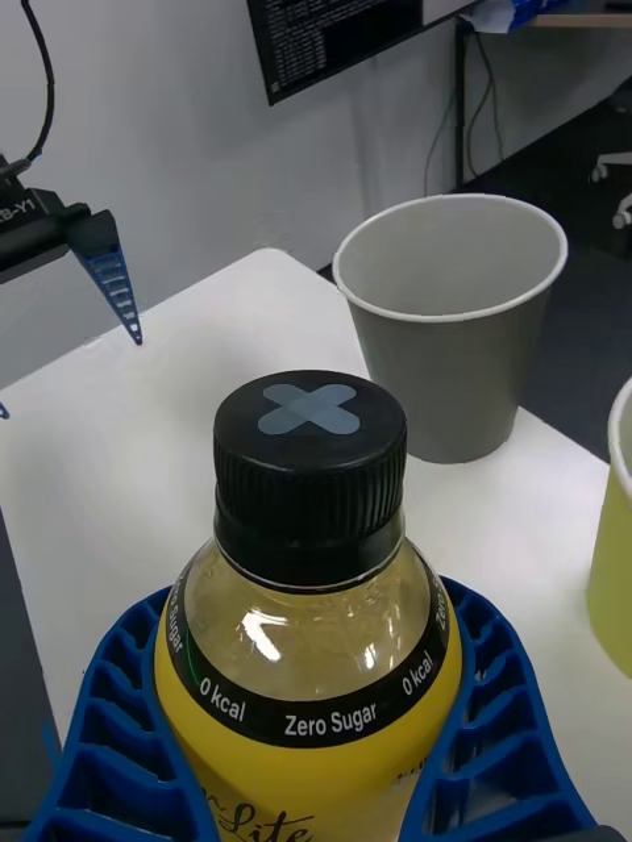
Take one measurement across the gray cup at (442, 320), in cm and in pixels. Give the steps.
Actual size: about 18.7 cm
Endpoints: (338, 287), (533, 349)
Apparent size = sqrt((533 - 338)^2 + (349 - 287)^2) = 205 px
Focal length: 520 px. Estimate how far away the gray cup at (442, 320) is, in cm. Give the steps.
Depth = focal length * actual size / apparent size = 520 * 18.7 / 205 = 47.4 cm
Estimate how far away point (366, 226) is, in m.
0.531
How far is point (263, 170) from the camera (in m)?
1.834
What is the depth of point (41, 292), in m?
1.617
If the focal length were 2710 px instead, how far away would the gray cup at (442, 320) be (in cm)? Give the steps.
Depth = focal length * actual size / apparent size = 2710 * 18.7 / 205 = 247.2 cm
